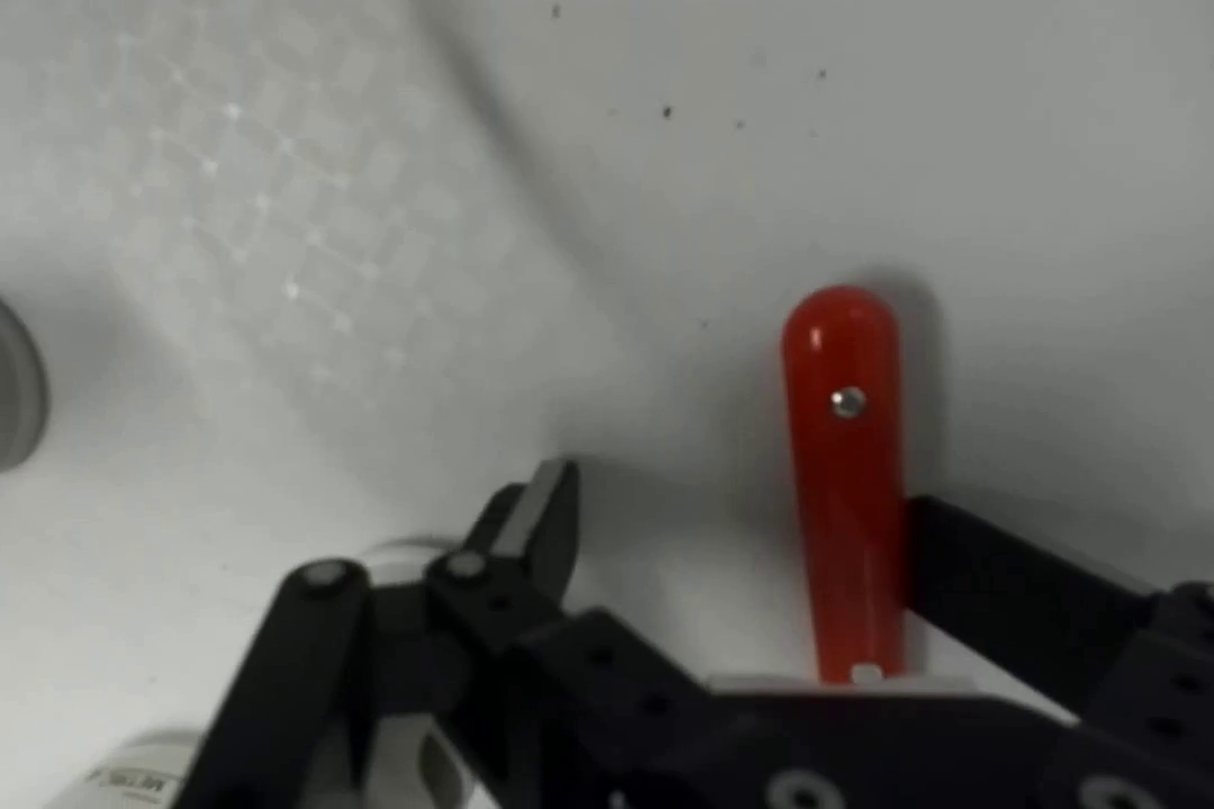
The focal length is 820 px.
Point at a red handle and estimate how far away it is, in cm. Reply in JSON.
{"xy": [842, 333], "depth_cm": 12.6}
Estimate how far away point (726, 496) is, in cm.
15.6
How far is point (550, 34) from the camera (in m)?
0.136
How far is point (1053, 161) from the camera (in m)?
0.129
